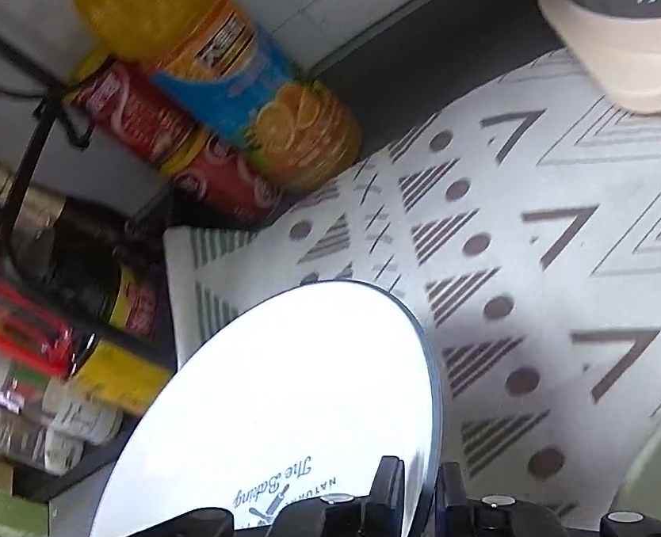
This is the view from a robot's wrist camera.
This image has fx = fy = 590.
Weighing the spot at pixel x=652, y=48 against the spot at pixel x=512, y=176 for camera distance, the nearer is the spot at pixel x=652, y=48.
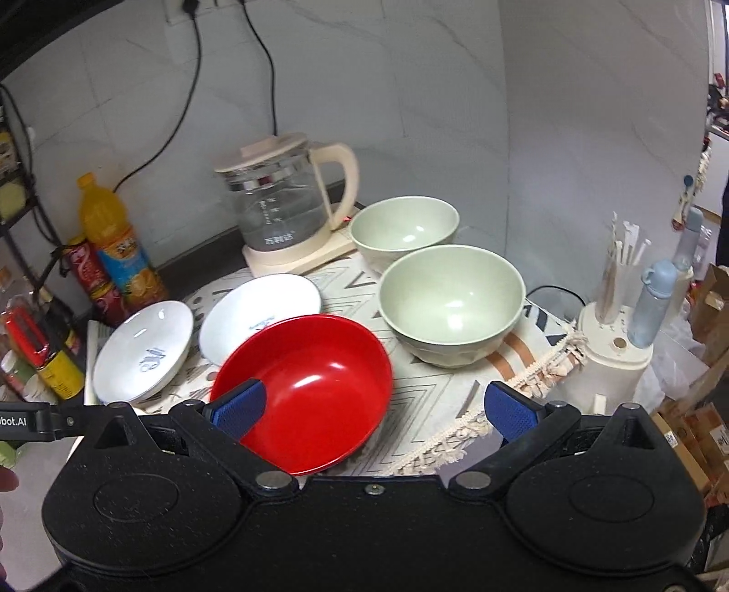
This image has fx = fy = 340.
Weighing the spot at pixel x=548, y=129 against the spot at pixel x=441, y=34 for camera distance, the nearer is the spot at pixel x=441, y=34.
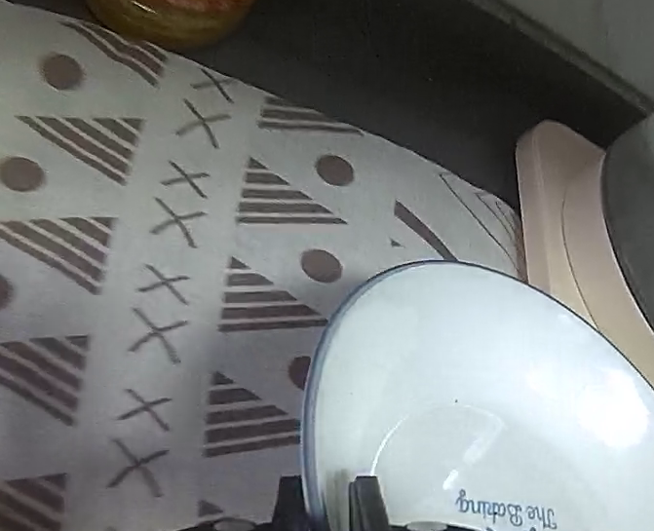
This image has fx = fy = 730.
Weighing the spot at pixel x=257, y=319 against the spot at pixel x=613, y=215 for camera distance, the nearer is the spot at pixel x=257, y=319.
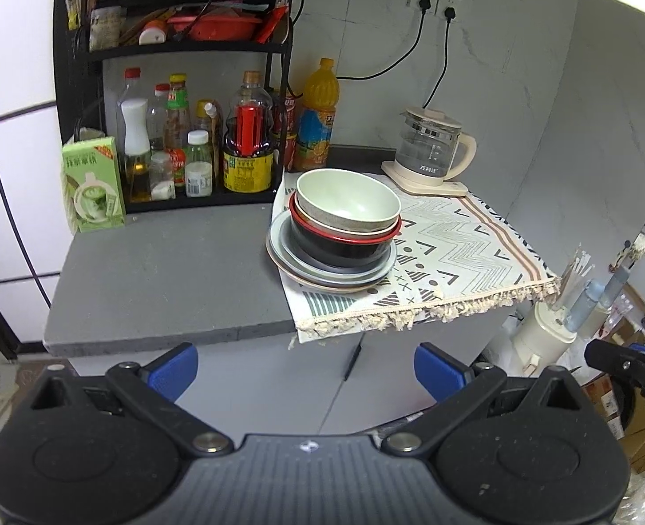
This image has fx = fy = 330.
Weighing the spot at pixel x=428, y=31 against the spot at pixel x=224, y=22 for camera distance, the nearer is the spot at pixel x=224, y=22.
